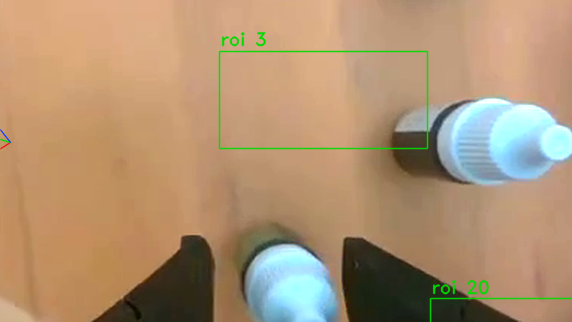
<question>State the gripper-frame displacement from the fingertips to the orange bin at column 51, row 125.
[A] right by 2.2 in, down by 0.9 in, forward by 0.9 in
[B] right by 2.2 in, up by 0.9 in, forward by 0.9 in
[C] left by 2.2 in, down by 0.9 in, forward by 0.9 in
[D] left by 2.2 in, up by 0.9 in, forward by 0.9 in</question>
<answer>D</answer>
